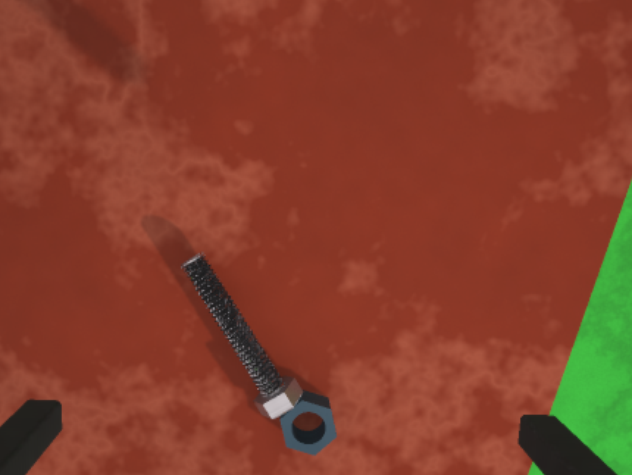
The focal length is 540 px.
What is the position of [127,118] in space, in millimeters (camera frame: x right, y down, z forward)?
(-69, -43, 190)

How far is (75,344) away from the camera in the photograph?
7.87 inches

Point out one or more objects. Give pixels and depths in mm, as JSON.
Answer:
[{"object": "nut", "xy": [313, 436], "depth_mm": 205}, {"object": "bolt", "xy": [246, 344], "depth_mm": 192}]

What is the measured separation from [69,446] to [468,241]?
17.3 centimetres

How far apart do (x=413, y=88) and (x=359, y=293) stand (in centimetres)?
7.7

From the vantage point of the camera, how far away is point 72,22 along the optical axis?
0.605ft

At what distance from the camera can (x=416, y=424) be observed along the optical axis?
21.2 centimetres

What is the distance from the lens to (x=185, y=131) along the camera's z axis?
192mm

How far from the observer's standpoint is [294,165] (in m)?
0.196

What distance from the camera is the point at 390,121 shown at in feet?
0.644

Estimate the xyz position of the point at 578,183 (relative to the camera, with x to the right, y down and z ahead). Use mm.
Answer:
(95, -20, 204)

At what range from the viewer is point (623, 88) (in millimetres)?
200

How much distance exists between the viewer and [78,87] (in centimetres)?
18.8

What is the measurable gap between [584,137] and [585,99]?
0.044 feet
